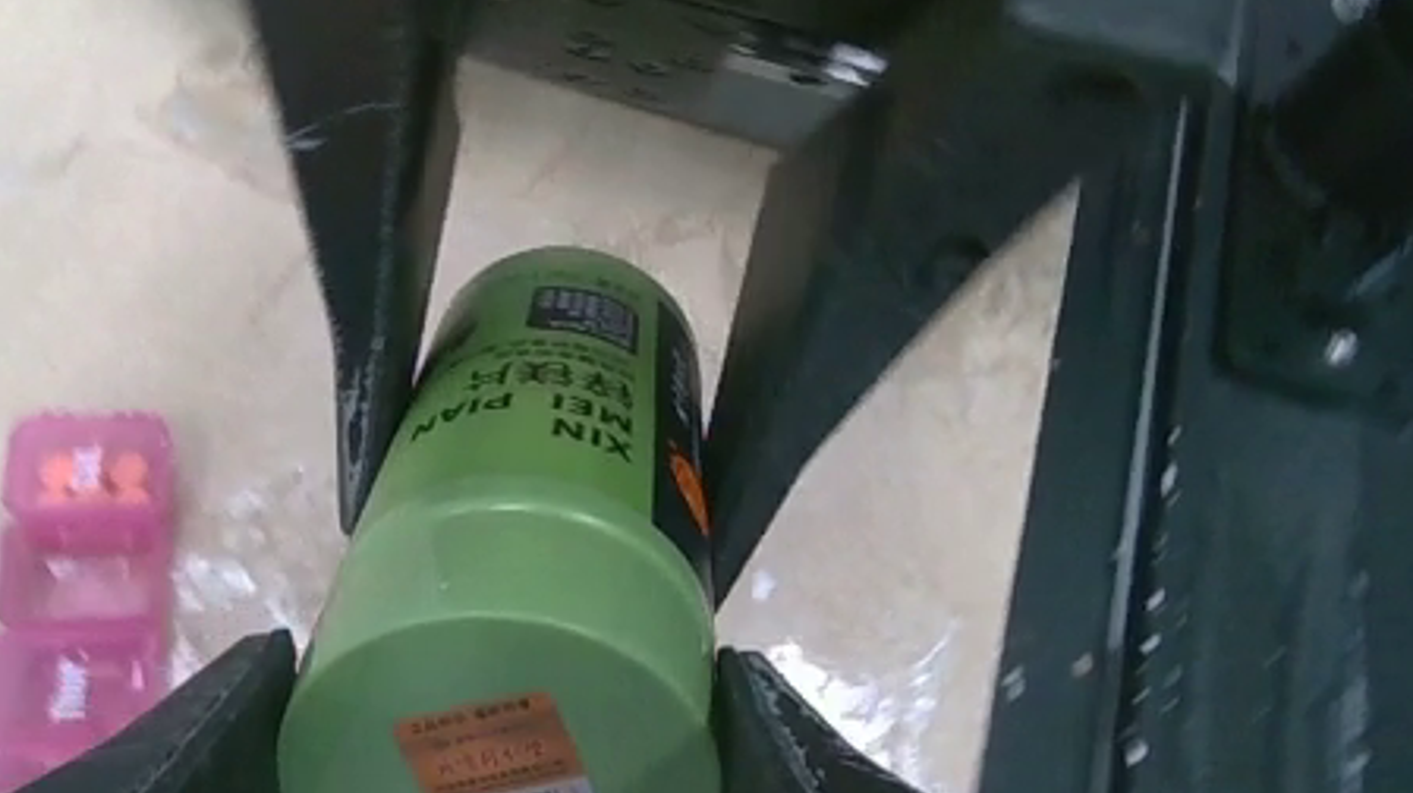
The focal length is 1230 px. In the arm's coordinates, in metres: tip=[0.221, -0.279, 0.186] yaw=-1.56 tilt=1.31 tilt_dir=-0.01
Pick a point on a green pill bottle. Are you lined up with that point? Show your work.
Green pill bottle: pixel (498, 759)
Going straight down, the gripper lands at: (503, 671)
Offset right in the image ≈ -0.001 m
Offset up in the image ≈ -0.013 m
Image right, in the arm's axes = (cos(yaw), sin(yaw)) = (cos(-1.56), sin(-1.56)) = (0.011, -1.000)
Image up, in the arm's axes = (-sin(yaw), cos(yaw)) = (1.000, 0.011)
Move = offset right × image right + offset up × image up = -0.001 × (0.011, -1.000) + (-0.013) × (1.000, 0.011) = (-0.013, 0.001) m
Target = tip + move = (0.221, -0.279) + (-0.013, 0.001) = (0.208, -0.278) m
Distance to move = √((-0.013)² + 0.001²) = 0.013 m
Lined up (within 0.02 m)? 0.013 < 0.02, so yes
